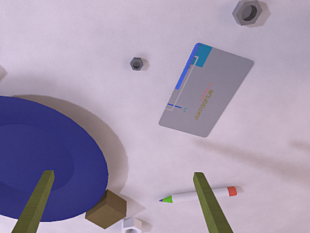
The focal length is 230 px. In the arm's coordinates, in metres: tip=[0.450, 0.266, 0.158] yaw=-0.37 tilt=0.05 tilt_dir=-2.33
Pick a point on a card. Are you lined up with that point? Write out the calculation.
Card: pixel (204, 90)
Going straight down, the gripper lands at: (126, 101)
Gap right in the image ≈ 0.071 m
Gap up in the image ≈ 0.014 m
Image right, in the arm's axes = (cos(yaw), sin(yaw)) = (cos(-0.37), sin(-0.37)) = (0.932, -0.362)
Image up, in the arm's axes = (-sin(yaw), cos(yaw)) = (0.362, 0.932)
Move = gap right × image right + gap up × image up = 0.071 × (0.932, -0.362) + 0.014 × (0.362, 0.932) = (0.071, -0.013) m
New position = tip + move = (0.450, 0.266) + (0.071, -0.013) = (0.521, 0.253) m
Length of the move = √(0.071² + (-0.013)²) = 0.072 m
Lined up (within 0.02 m)? 0.072 ≥ 0.02, so no
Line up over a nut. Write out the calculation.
Nut: pixel (138, 67)
Going straight down, the gripper lands at: (126, 101)
Gap right in the image ≈ 0.010 m
Gap up in the image ≈ 0.035 m
Image right, in the arm's axes = (cos(yaw), sin(yaw)) = (cos(-0.37), sin(-0.37)) = (0.932, -0.362)
Image up, in the arm's axes = (-sin(yaw), cos(yaw)) = (0.362, 0.932)
Move = gap right × image right + gap up × image up = 0.010 × (0.932, -0.362) + 0.035 × (0.362, 0.932) = (0.022, 0.029) m
New position = tip + move = (0.450, 0.266) + (0.022, 0.029) = (0.472, 0.295) m
Length of the move = √(0.022² + 0.029²) = 0.036 m
Already lined up (within 0.02 m)? 0.036 ≥ 0.02, so no
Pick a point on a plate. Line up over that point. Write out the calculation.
Plate: pixel (16, 155)
Going straight down, the gripper lands at: (126, 101)
Gap right in the image ≈ -0.120 m
Gap up in the image ≈ -0.068 m
Image right, in the arm's axes = (cos(yaw), sin(yaw)) = (cos(-0.37), sin(-0.37)) = (0.932, -0.362)
Image up, in the arm's axes = (-sin(yaw), cos(yaw)) = (0.362, 0.932)
Move = gap right × image right + gap up × image up = -0.120 × (0.932, -0.362) + (-0.068) × (0.362, 0.932) = (-0.136, -0.020) m
New position = tip + move = (0.450, 0.266) + (-0.136, -0.020) = (0.314, 0.246) m
Length of the move = √((-0.136)² + (-0.020)²) = 0.137 m
Already lined up (within 0.02 m)? 0.137 ≥ 0.02, so no
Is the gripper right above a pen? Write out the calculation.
Pen: pixel (194, 195)
Going straight down, the gripper lands at: (126, 101)
Gap right in the image ≈ 0.084 m
Gap up in the image ≈ -0.123 m
Image right, in the arm's axes = (cos(yaw), sin(yaw)) = (cos(-0.37), sin(-0.37)) = (0.932, -0.362)
Image up, in the arm's axes = (-sin(yaw), cos(yaw)) = (0.362, 0.932)
Move = gap right × image right + gap up × image up = 0.084 × (0.932, -0.362) + (-0.123) × (0.362, 0.932) = (0.034, -0.145) m
New position = tip + move = (0.450, 0.266) + (0.034, -0.145) = (0.484, 0.121) m
Length of the move = √(0.034² + (-0.145)²) = 0.149 m
Lined up (within 0.02 m)? 0.149 ≥ 0.02, so no
